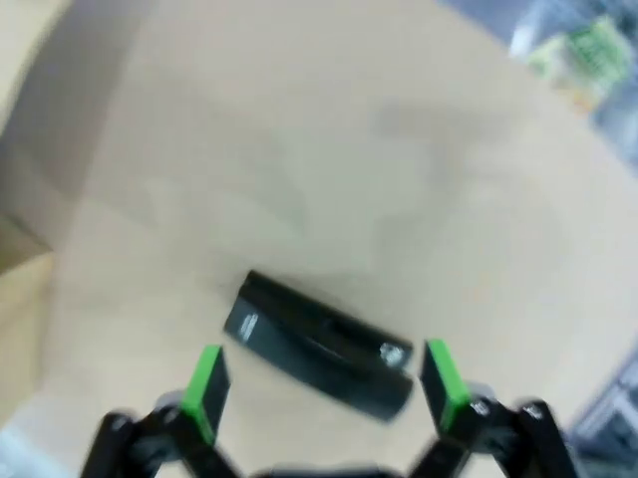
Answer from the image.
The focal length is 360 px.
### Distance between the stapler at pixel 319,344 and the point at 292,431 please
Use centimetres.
Measured in 3D, the distance from the stapler at pixel 319,344 to the point at 292,431 is 12.3 cm.

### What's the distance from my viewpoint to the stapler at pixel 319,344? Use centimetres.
The estimated depth of the stapler at pixel 319,344 from the camera is 18.4 cm.

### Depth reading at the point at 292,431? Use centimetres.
The point at 292,431 lies at roughly 25.9 cm from the camera.

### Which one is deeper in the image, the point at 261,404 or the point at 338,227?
Of the point at 338,227 and the point at 261,404, the more distant from the viewpoint is the point at 261,404.

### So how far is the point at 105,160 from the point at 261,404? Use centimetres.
The actual distance between the point at 105,160 and the point at 261,404 is close to 20.6 cm.

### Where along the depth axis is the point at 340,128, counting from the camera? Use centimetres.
The depth at the point at 340,128 is 19.8 cm.

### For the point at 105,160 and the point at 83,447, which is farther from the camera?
Ranking the point at 105,160 and the point at 83,447 by depth, the farther comes out as the point at 83,447.

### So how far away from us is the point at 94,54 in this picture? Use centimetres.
In camera coordinates, the point at 94,54 has a depth of 18.5 cm.

